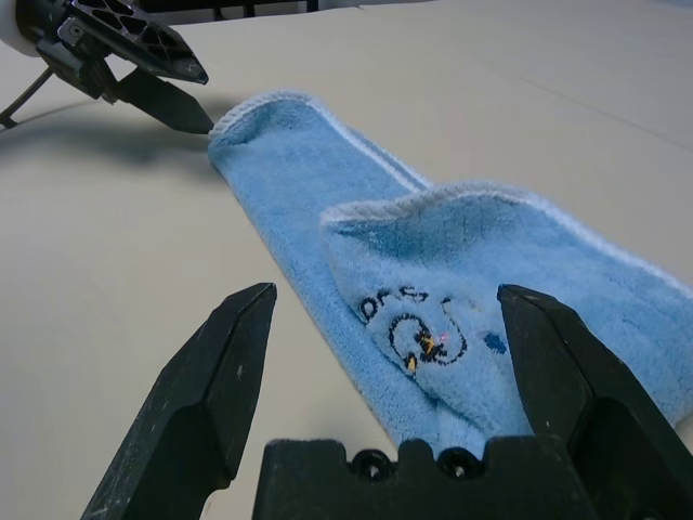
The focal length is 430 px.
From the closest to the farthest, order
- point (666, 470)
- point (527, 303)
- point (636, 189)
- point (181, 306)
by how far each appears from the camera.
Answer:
point (666, 470), point (527, 303), point (181, 306), point (636, 189)

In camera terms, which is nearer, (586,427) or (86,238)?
(586,427)

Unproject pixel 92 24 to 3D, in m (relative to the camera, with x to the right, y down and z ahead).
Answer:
(-0.156, -0.149, 0.265)

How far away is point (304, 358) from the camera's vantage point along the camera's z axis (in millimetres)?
202

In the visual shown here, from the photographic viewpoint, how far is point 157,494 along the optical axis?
67 millimetres

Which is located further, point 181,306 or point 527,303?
point 181,306

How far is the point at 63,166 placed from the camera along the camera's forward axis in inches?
13.04

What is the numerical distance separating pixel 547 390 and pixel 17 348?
0.753 feet

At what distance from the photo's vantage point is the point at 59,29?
268 millimetres

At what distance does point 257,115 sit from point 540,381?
0.291 meters

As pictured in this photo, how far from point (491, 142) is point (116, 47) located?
0.291 m

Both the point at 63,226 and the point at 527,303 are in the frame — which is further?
the point at 63,226

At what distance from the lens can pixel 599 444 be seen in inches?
2.99

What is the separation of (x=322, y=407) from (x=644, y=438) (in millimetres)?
134

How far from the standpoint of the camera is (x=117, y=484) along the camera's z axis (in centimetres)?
6.4

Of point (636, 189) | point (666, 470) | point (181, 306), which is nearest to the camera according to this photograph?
point (666, 470)

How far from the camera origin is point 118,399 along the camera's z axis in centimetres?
18.5

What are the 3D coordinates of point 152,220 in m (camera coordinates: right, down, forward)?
(-0.125, -0.027, 0.281)

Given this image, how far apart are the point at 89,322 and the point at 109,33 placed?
0.602 ft

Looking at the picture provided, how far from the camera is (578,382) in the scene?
0.078m

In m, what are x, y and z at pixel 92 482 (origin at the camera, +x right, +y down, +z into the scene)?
(-0.093, 0.083, 0.159)

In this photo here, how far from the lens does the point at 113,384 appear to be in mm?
190

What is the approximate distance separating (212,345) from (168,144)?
0.320m
